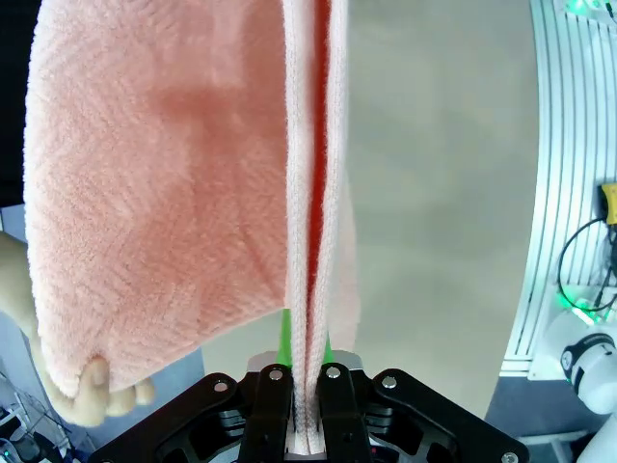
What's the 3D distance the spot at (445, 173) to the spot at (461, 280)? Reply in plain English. roughly 0.176 meters
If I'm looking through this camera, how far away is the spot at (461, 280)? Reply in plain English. 0.534 meters from the camera.
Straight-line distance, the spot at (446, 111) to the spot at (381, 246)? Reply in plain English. That's roughly 0.238 meters.
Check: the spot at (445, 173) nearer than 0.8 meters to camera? yes
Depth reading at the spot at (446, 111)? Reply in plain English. The camera is 0.483 meters from the spot at (446, 111).
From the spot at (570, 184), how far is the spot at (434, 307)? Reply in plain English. They're about 0.396 meters apart.
